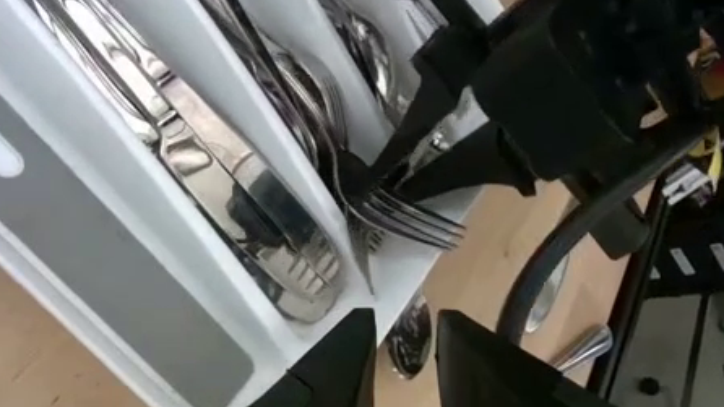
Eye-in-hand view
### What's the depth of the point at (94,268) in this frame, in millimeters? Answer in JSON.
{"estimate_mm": 196}

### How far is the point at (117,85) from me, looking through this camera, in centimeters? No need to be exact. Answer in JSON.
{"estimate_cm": 21}

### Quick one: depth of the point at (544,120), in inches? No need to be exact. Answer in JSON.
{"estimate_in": 7}

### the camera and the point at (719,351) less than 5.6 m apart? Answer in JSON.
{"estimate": true}

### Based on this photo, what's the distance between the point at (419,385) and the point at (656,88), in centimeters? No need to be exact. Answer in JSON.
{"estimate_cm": 18}

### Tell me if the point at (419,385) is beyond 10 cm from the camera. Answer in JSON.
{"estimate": true}

